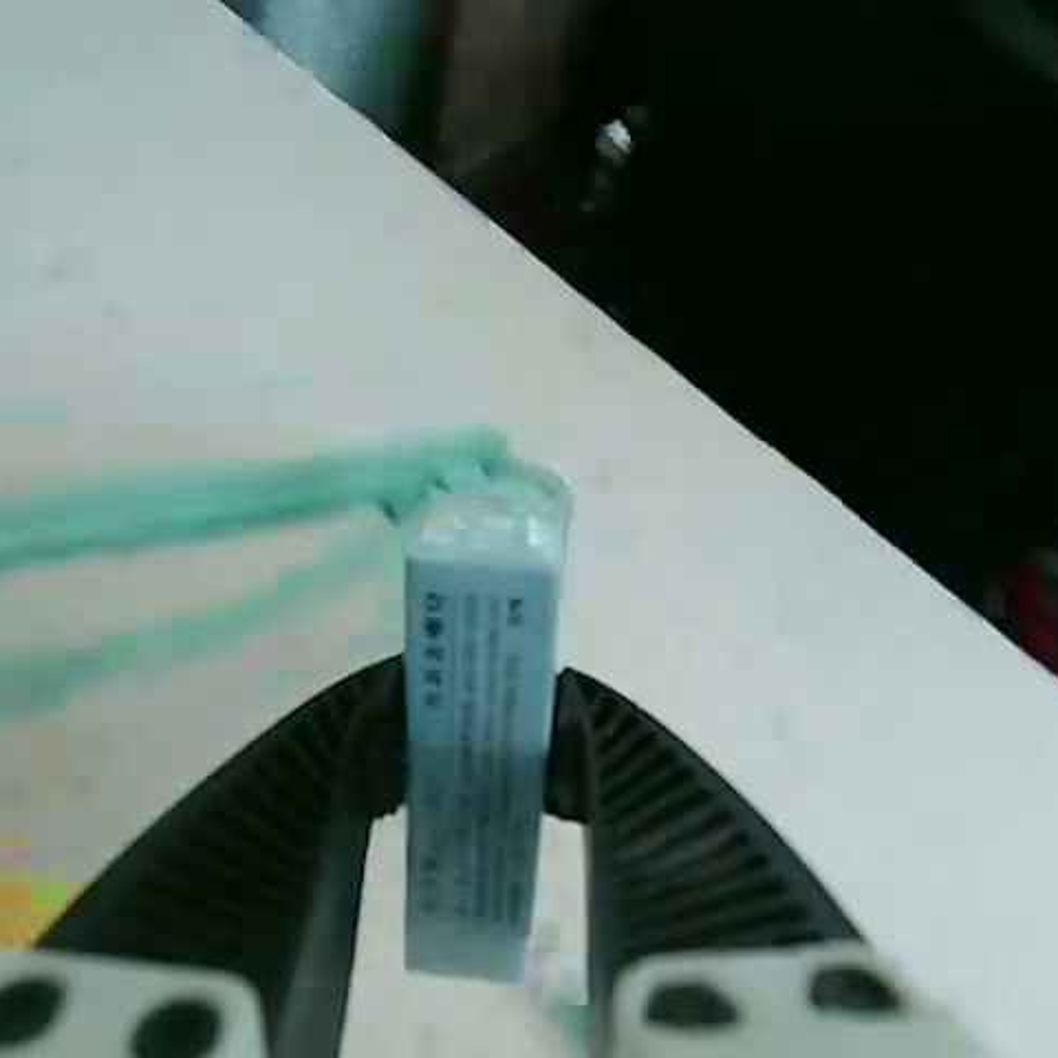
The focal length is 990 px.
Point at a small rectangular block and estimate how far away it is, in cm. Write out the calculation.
Location: (483, 662)
Opposite edges: (405, 732), (546, 741)
Apparent size = √((546 - 405)² + (741 - 732)²) = 141 px
Actual size ≈ 1.8 cm
Depth = focal length × actual size / apparent size = 990 × 1.8 / 141 = 12.6 cm
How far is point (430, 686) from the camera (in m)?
0.122
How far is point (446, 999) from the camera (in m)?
0.332
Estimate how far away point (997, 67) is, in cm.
52.9
